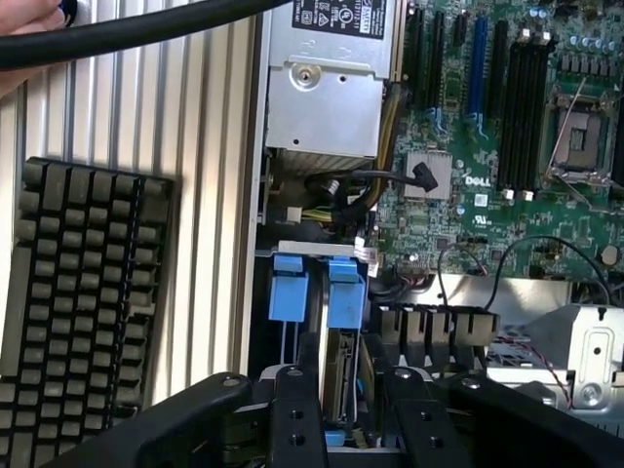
viewer distance to the point at (455, 192) (cm): 37.5
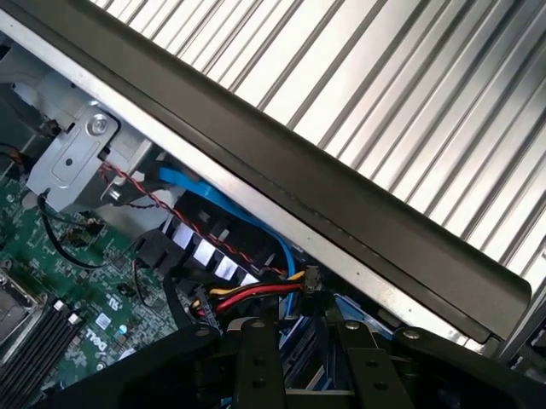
viewer distance to the point at (245, 75) (cm): 37.3
